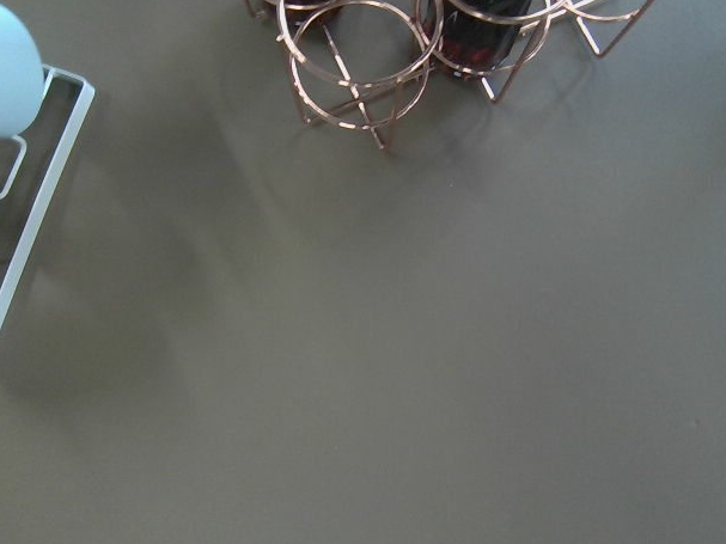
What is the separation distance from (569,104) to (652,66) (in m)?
0.074

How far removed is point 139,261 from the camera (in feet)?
1.267

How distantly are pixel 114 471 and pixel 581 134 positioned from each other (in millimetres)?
402

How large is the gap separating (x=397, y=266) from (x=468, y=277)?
0.050m

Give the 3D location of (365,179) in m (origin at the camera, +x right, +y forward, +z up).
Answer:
(0.002, 0.400, 0.066)

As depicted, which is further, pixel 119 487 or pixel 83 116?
pixel 83 116

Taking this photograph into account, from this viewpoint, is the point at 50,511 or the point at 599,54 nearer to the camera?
the point at 50,511

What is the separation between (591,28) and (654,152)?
0.108m

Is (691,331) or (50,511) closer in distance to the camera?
(50,511)

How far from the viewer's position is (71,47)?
0.410 meters

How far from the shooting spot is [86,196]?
0.392 metres

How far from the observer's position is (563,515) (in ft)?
1.204

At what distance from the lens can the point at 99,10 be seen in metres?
0.416

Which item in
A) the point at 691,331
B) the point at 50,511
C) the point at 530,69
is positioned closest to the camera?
the point at 50,511

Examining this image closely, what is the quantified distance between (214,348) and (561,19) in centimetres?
35.5

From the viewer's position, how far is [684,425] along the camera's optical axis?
379 mm

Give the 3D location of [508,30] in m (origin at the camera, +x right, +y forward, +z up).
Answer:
(0.094, 0.357, 0.155)

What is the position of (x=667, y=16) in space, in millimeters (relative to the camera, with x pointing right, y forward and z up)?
(237, 430, 199)

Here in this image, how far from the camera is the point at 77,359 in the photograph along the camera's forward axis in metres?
0.374

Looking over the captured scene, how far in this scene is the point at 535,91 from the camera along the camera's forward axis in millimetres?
415

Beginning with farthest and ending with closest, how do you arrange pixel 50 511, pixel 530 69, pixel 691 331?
1. pixel 530 69
2. pixel 691 331
3. pixel 50 511

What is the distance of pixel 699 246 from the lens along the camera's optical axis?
40.0 centimetres

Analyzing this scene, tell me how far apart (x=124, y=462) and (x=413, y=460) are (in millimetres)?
189
